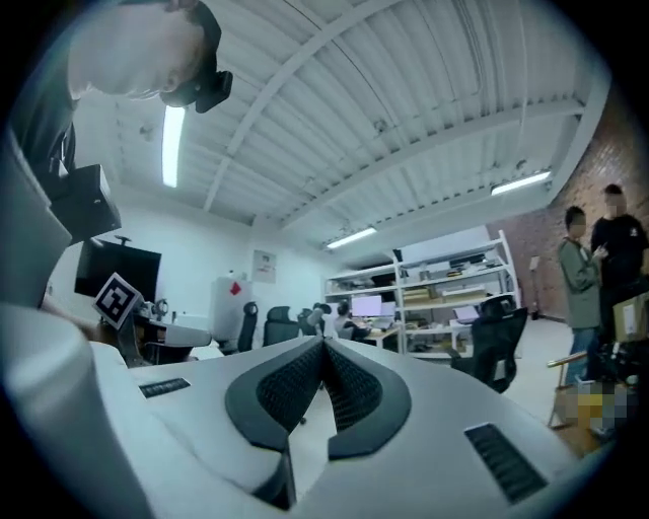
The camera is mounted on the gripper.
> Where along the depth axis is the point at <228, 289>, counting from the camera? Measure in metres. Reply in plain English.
The point at <228, 289> sits 2.33 meters from the camera.
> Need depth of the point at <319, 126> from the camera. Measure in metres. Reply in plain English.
The distance from the camera to the point at <319, 126> comes out to 1.65 meters.
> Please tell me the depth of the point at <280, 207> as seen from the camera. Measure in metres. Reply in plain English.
The point at <280, 207> is at a depth of 3.42 meters.
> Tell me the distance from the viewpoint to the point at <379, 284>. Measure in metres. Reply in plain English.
The scene depth at the point at <379, 284> is 6.07 meters.
